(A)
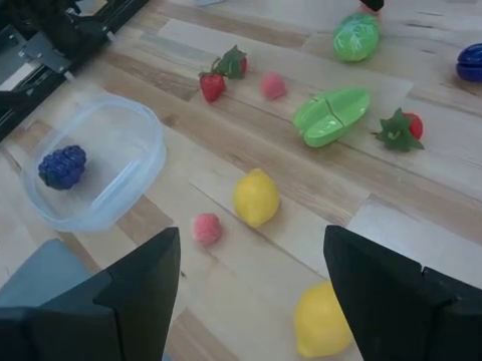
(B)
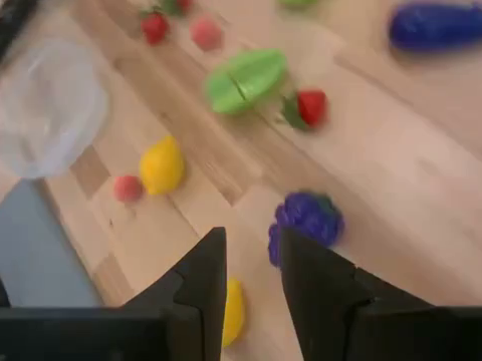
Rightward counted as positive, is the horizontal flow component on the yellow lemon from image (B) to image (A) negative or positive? Positive
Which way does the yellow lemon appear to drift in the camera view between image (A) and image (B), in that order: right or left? Left
